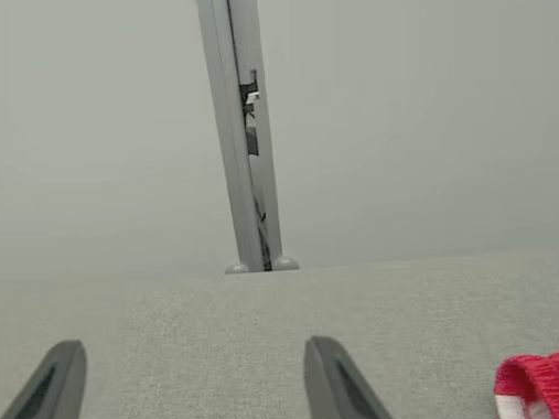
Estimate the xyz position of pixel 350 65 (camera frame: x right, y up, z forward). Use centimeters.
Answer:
(8.0, 17.0, 69.0)

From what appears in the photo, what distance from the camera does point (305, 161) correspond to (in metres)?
0.73

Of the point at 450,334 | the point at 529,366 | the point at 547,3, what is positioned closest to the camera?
the point at 529,366

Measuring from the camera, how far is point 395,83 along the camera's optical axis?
2.277 feet

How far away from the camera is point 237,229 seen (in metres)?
0.76

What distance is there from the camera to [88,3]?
26.06 inches

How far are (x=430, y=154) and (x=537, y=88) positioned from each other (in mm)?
133

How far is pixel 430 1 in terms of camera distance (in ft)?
2.16

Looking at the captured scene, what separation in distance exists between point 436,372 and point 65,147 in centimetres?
58.1

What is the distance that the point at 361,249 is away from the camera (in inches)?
30.40

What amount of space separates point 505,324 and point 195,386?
0.670 feet

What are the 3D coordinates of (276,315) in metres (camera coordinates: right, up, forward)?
(-0.003, -0.082, 0.417)

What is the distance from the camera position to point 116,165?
2.406 ft

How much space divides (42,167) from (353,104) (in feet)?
1.41

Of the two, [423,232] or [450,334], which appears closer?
[450,334]

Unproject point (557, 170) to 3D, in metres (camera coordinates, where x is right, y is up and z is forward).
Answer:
(0.330, 0.044, 0.722)

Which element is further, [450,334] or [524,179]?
[524,179]

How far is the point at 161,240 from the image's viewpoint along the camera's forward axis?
0.77 m

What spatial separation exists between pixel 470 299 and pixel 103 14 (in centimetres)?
53.2

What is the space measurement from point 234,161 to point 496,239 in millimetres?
356

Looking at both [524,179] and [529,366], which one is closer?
[529,366]

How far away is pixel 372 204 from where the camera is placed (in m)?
0.75

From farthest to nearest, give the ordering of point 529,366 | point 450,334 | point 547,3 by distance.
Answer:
point 547,3 → point 450,334 → point 529,366
